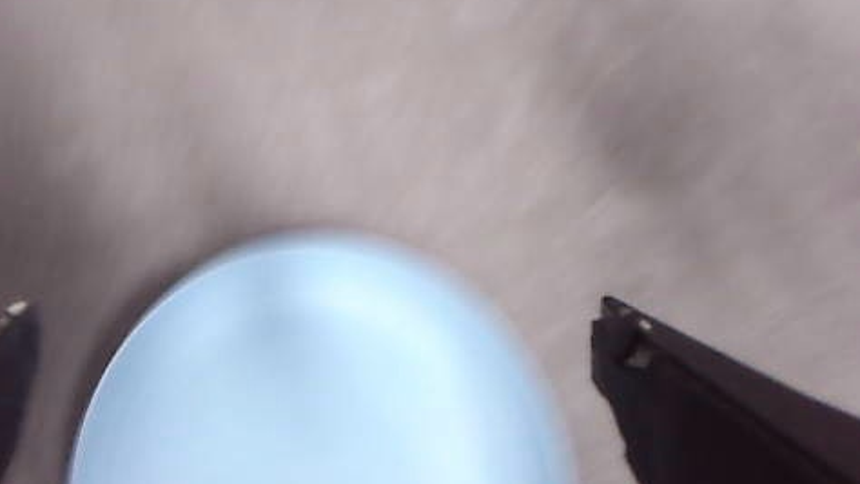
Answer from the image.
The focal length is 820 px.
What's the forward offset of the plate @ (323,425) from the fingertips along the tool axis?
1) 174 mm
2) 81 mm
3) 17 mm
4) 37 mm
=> 1
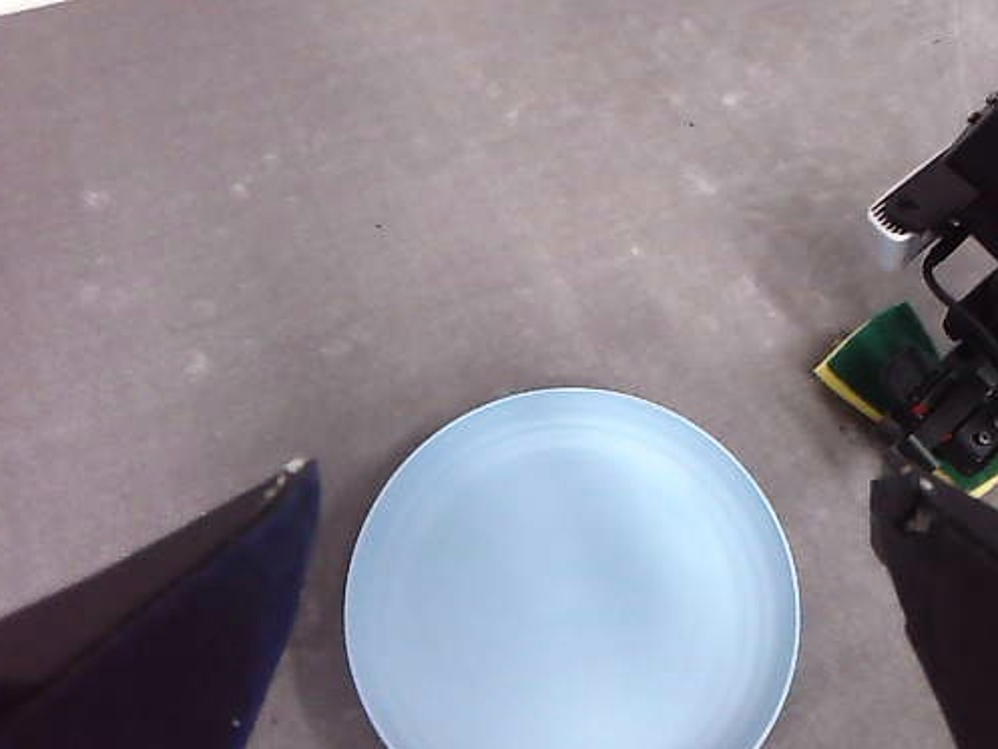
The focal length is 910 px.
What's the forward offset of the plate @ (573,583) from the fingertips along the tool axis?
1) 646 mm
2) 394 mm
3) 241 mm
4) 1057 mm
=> 3
